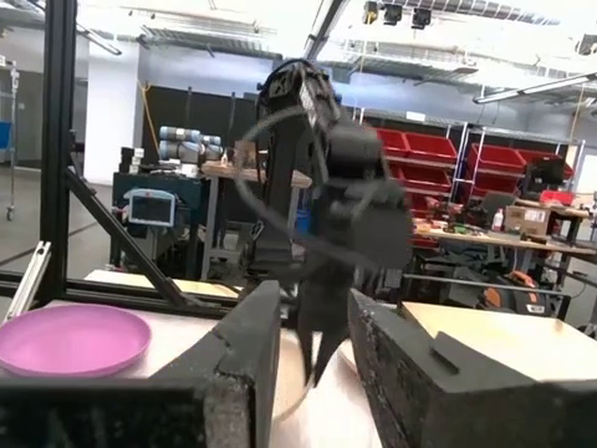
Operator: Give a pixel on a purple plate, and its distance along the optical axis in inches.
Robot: x=69, y=339, 20.9 inches
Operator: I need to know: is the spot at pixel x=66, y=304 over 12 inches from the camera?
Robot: yes
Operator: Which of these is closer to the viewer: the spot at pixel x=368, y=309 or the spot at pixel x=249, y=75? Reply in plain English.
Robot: the spot at pixel x=368, y=309
